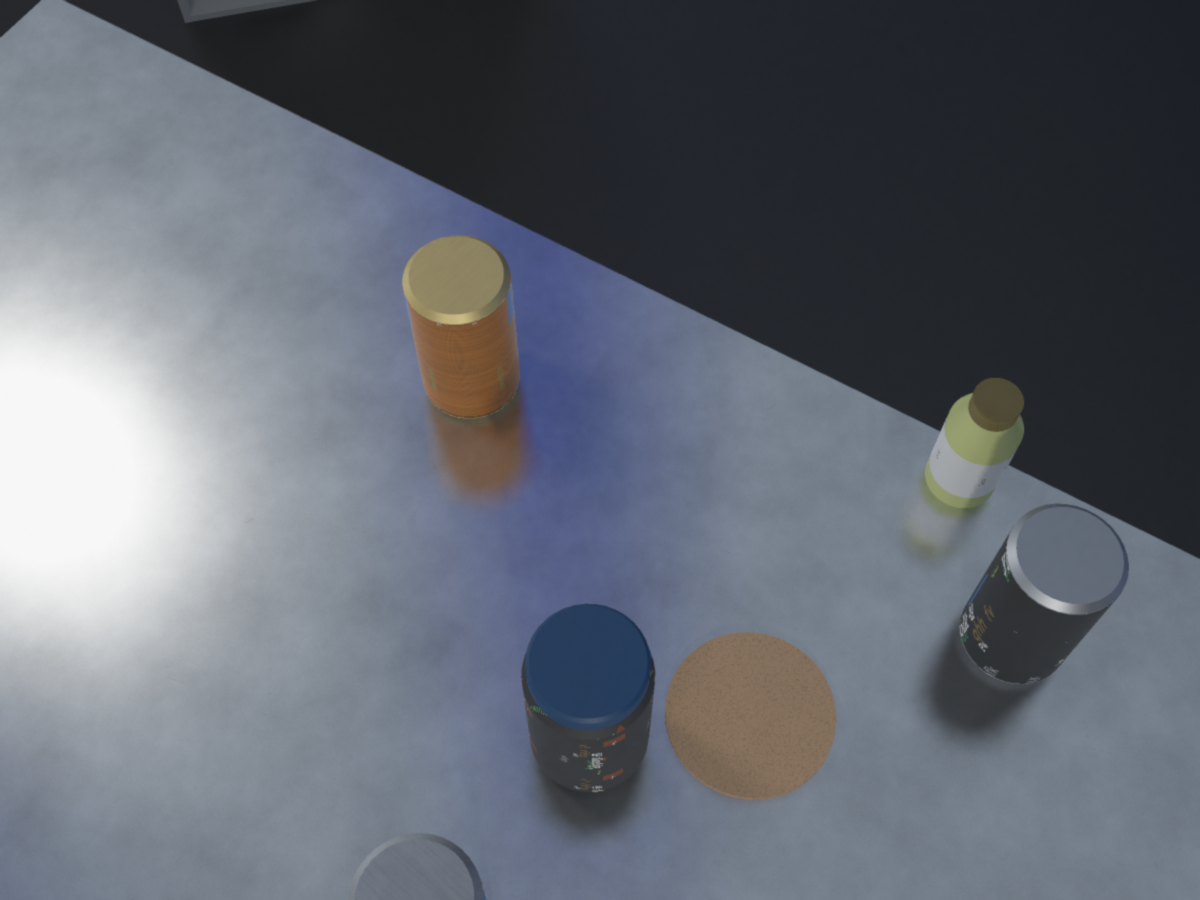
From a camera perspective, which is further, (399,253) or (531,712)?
(399,253)

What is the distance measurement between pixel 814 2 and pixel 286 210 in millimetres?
1424

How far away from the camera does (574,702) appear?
71.2 centimetres

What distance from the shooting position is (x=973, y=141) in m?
2.080

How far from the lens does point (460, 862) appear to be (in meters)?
0.682

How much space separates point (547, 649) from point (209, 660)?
0.253 m

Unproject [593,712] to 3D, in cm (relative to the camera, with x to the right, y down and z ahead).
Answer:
(-0.3, 13.3, 71.0)

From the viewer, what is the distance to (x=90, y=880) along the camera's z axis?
797 mm

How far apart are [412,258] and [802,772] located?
1.272 feet

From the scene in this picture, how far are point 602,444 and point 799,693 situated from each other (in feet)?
0.691

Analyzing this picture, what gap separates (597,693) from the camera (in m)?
0.715

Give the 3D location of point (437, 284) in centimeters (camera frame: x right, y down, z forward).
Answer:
(-9.8, -10.0, 84.5)

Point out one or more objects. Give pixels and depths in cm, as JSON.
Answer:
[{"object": "can", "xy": [463, 325], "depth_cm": 83.9}, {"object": "jar", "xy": [588, 696], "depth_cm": 71.4}]

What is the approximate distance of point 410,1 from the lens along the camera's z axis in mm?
2216

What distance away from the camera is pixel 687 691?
84.6 centimetres

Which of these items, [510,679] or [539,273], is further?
[539,273]

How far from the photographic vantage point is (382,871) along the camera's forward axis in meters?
0.680

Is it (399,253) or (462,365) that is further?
(399,253)
